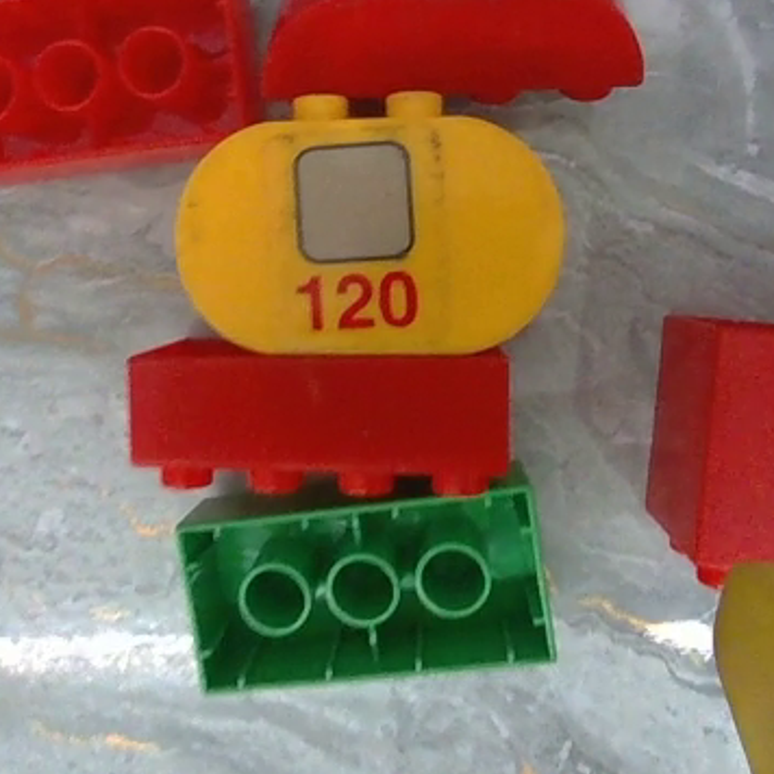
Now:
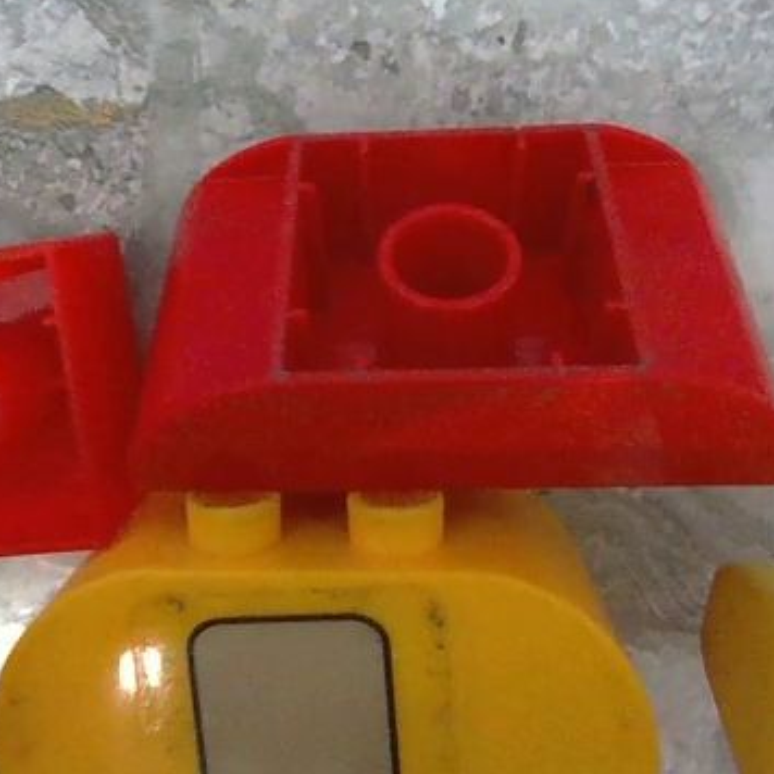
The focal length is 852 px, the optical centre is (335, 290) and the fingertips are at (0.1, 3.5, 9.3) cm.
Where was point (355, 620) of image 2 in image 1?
[389, 145]
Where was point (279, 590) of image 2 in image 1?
[346, 129]
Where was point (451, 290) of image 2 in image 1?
out of view
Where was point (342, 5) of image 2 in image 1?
out of view
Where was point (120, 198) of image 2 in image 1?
out of view
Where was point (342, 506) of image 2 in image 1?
[383, 105]
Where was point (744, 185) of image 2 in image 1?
out of view
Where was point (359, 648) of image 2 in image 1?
[392, 162]
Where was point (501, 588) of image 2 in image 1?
[472, 123]
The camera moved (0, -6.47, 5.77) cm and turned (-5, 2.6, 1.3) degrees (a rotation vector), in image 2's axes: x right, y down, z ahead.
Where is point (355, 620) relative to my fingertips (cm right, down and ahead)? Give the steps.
Match in image 1: (389, 145)
Lens distortion: small
With the camera's turn undone = (389, 145) rotated by (5, -2.6, -1.3) degrees = (347, 67)
Parallax in y = 67 - 620 = -553 px
Pixels from centre = 67 - 290 = -223 px
Depth = (focal length * move down - pixels from centre * move ahead) / parallax = (852 * (-6.47) - (-223) * 5.77) / (-553) = (-5512.44 - (-1286.71)) / (-553) = -4225.73 / (-553) = 7.6 cm
Right of the camera = (x - centre x) * depth / focal length = (355 - 335) * 7.6 / 852 = 0.2 cm
Down from the camera = (y - centre y) * depth / focal length = (620 - 290) * 7.6 / 852 = 2.9 cm
Offset = (right, down, depth) - fingertips = (0.2, 2.9, 7.6) - (0.1, 3.5, 9.3) = (0.1, -0.6, -1.7) cm
Is that point where the fingertips would close? maybe
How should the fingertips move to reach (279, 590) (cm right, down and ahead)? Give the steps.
Match in image 1: (346, 129)
Lens distortion: small
With the camera's turn undone = (346, 129) rotated by (5, -2.6, -1.3) degrees = (303, 51)
Parallax in y = 51 - 590 = -539 px
Pixels from centre = 51 - 290 = -239 px
Depth = (focal length * move down - pixels from centre * move ahead) / parallax = (852 * (-6.47) - (-239) * 5.77) / (-539) = (-5512.44 - (-1379.03)) / (-539) = -4133.41 / (-539) = 7.7 cm
Right of the camera = (x - centre x) * depth / focal length = (279 - 335) * 7.7 / 852 = -0.5 cm
Down from the camera = (y - centre y) * depth / focal length = (590 - 290) * 7.7 / 852 = 2.7 cm
Offset = (right, down, depth) - fingertips = (-0.5, 2.7, 7.7) - (0.1, 3.5, 9.3) = (-0.6, -0.8, -1.6) cm
Is that point where the fingertips would close? maybe
